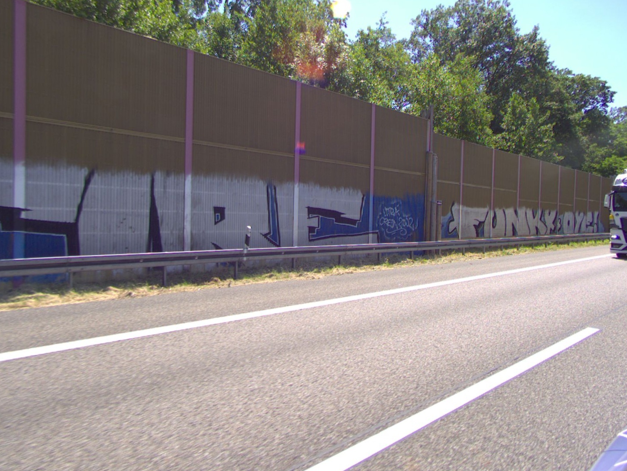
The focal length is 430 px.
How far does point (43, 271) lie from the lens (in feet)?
25.5

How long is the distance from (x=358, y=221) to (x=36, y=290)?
36.4ft

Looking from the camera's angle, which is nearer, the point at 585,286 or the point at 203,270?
the point at 585,286

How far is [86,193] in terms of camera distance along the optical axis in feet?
32.3

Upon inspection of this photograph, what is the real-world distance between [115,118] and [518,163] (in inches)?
1088

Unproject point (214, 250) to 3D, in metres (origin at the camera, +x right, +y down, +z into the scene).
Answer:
(-2.87, 0.42, 12.37)

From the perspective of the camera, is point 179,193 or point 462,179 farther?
point 462,179

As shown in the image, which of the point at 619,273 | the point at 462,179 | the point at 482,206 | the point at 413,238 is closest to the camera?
the point at 619,273

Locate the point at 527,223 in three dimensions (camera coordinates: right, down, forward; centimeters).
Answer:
(1526, -83, 3167)

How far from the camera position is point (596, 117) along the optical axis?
76.3 m

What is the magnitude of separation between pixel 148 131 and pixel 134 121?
1.30ft

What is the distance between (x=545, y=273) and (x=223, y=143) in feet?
32.4

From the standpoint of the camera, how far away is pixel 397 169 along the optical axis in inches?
717

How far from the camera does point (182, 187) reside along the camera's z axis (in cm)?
1155

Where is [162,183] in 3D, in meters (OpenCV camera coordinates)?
(-3.99, -1.31, 11.11)

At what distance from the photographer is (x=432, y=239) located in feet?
64.9

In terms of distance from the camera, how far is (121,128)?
10.3 m

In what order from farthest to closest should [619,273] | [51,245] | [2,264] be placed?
[619,273] > [51,245] > [2,264]

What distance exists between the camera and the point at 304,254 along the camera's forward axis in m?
12.3

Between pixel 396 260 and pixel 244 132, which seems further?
pixel 396 260

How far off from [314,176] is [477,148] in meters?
15.0

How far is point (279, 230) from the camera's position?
1410cm

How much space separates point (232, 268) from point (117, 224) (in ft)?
10.1
